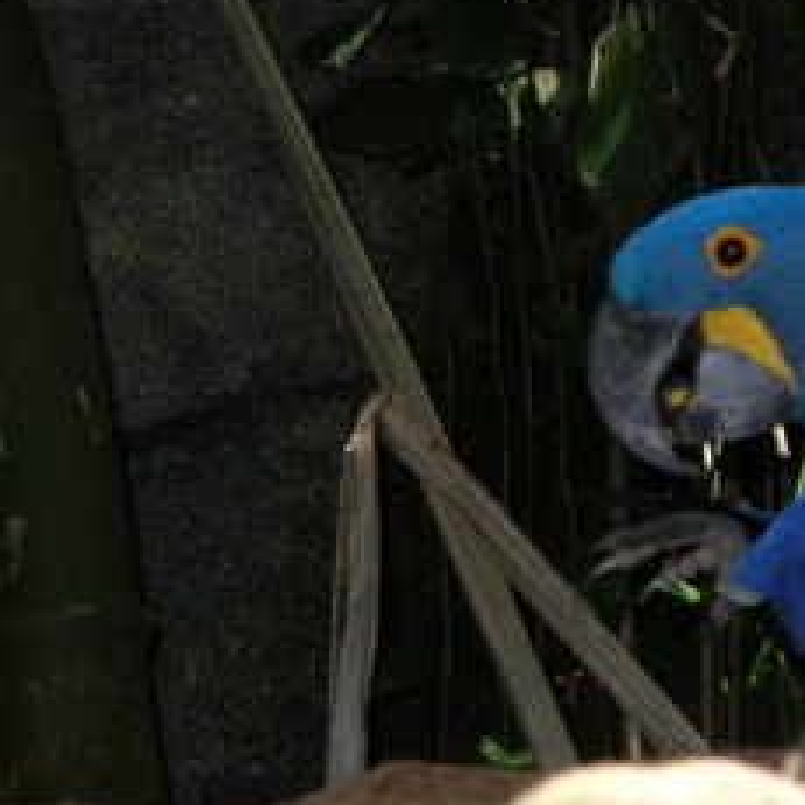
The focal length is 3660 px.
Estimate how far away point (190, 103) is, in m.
3.655
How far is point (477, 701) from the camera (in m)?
3.617
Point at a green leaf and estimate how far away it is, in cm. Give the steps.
Position in the image: (645, 103)
Endpoints: (607, 215), (680, 5)
Apparent size = sqrt((680 - 607)^2 + (215 - 5)^2) = 222 px
Actual size ≈ 17.5 cm
Distance = focal length * actual size / apparent size = 3660 * 17.5 / 222 = 288.5 cm
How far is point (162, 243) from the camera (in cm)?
363.0
